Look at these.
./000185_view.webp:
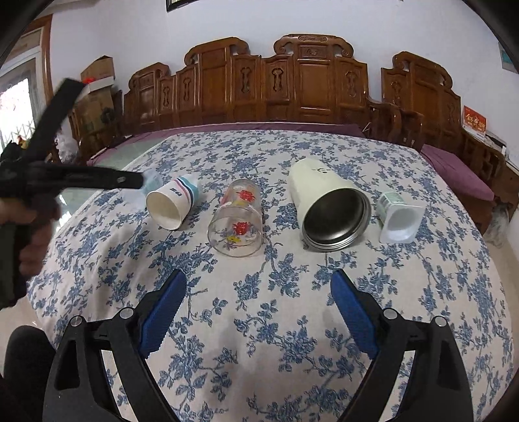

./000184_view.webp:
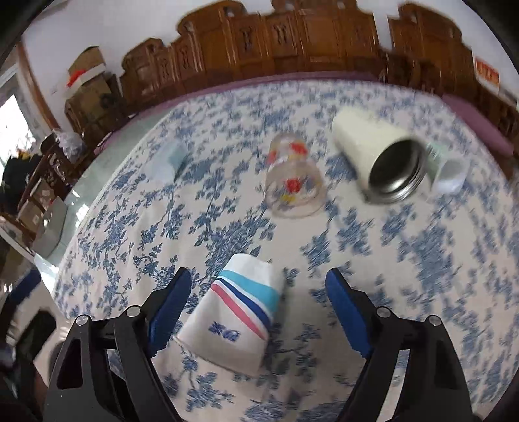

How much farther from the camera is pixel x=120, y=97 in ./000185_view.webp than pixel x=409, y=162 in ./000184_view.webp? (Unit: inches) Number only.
48.8

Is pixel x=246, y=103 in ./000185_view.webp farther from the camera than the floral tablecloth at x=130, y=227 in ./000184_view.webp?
Yep

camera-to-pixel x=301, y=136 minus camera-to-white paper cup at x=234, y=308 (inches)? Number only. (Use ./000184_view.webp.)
8.0

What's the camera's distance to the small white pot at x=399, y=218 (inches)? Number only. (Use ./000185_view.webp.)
8.9

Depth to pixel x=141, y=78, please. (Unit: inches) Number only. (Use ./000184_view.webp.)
47.4

